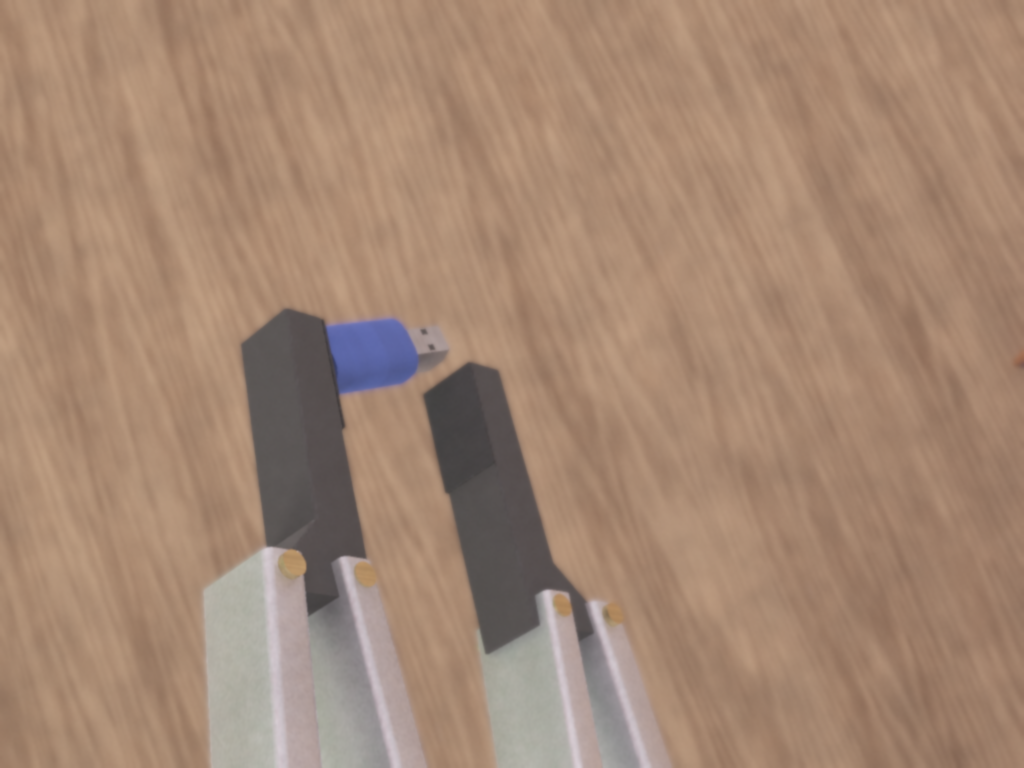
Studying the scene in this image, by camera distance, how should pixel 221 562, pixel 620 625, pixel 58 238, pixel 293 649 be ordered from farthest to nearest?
pixel 58 238 → pixel 221 562 → pixel 620 625 → pixel 293 649

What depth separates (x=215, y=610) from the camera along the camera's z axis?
10.48 inches

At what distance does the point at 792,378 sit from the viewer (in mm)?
1669

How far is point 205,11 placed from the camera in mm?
1801

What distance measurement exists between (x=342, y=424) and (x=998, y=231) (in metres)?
1.53

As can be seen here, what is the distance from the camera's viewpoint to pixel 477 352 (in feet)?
5.50

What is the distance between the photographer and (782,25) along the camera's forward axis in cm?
179.8

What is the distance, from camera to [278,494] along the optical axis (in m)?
0.28

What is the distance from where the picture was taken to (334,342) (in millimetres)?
305

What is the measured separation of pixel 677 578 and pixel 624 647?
130.2cm

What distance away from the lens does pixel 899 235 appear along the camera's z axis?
5.641 ft

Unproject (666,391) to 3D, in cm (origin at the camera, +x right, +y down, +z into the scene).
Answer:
(15.5, 0.8, 166.4)

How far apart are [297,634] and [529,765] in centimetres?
6.1

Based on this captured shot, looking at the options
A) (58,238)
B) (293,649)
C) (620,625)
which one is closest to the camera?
(293,649)

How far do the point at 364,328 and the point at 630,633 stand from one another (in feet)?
4.28

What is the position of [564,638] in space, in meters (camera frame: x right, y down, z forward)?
(0.010, 0.046, 0.302)

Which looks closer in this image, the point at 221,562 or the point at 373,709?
the point at 373,709

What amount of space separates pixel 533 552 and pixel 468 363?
41mm

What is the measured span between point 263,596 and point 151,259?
1496 mm

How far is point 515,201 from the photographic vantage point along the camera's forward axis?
1730 mm

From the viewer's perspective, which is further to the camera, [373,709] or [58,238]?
[58,238]

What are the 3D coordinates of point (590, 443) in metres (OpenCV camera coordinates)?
(0.078, 0.059, 1.646)
